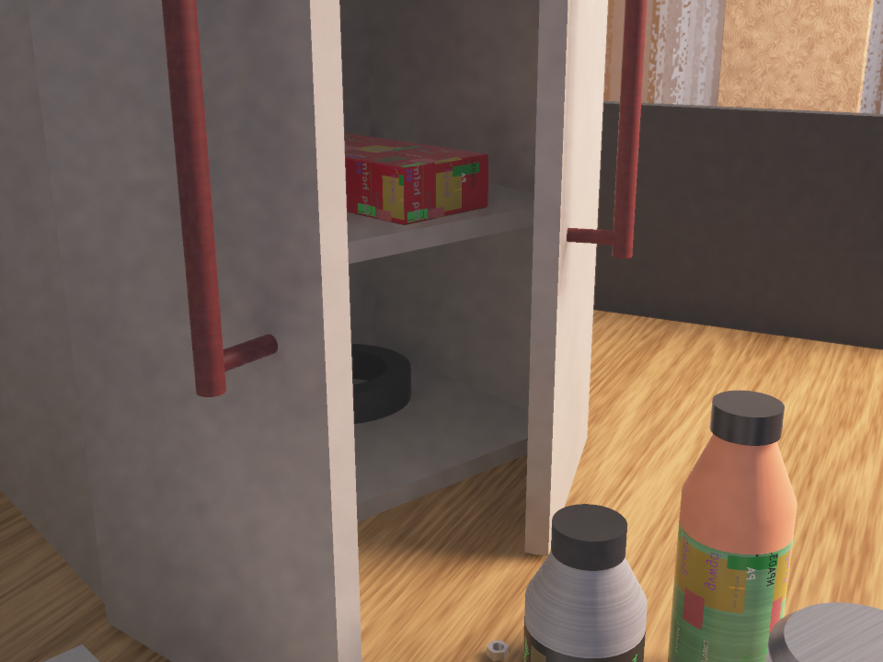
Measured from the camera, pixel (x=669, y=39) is 410 centimetres away.
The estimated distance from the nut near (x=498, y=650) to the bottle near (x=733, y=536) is 14 centimetres.
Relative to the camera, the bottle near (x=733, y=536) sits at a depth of 43 centimetres.
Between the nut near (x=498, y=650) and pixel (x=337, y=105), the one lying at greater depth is the nut near (x=498, y=650).
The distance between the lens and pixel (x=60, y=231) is 46 centimetres.
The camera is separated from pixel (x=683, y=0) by 409 centimetres.
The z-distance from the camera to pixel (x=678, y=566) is 46 centimetres.
